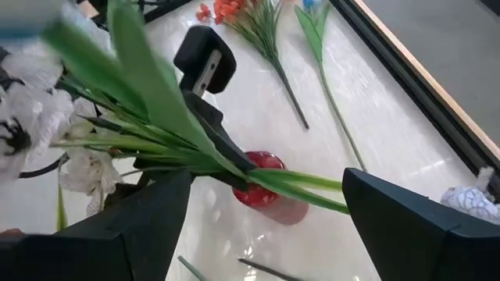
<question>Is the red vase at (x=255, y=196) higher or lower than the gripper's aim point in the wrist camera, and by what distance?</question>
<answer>6.7 centimeters down</answer>
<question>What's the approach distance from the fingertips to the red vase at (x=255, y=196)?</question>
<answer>9.0 centimeters</answer>
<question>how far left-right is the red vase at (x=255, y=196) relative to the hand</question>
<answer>0.5 centimeters left</answer>
